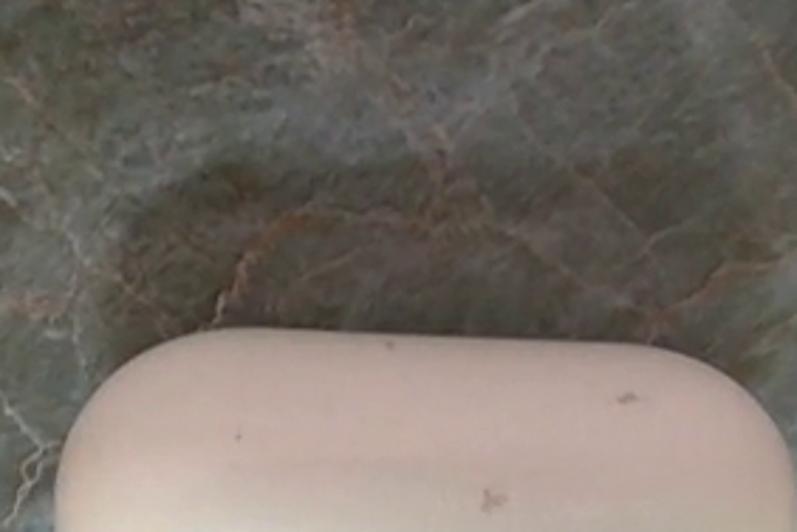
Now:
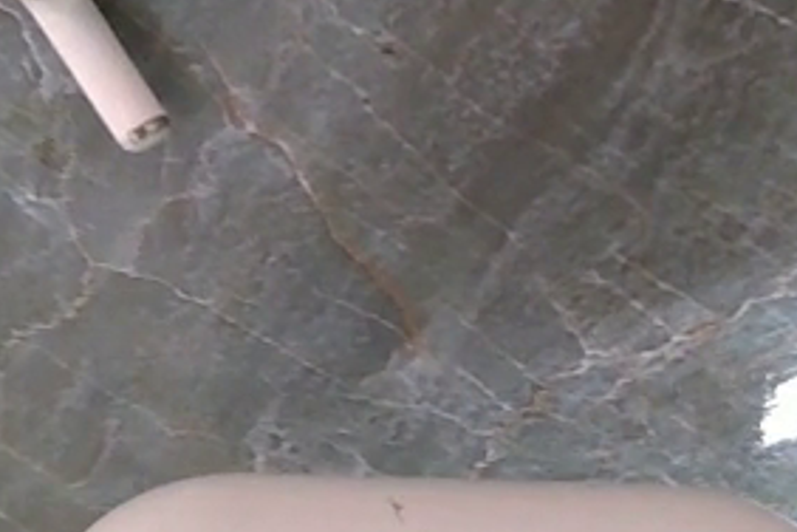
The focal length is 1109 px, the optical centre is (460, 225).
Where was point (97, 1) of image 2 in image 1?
out of view
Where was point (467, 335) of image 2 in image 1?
out of view
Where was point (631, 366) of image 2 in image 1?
out of view
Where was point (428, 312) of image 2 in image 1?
out of view
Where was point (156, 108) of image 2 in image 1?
out of view
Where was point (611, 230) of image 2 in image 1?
out of view
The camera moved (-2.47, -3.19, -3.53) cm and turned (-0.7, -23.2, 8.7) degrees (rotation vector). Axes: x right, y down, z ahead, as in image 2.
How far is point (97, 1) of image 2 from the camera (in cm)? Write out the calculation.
Same point in image 1: out of view, so can't triangulate
Depth by eye ~ 12.2 cm
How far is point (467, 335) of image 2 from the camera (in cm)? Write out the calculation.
Same point in image 1: out of view, so can't triangulate
Depth by eye ~ 13.0 cm
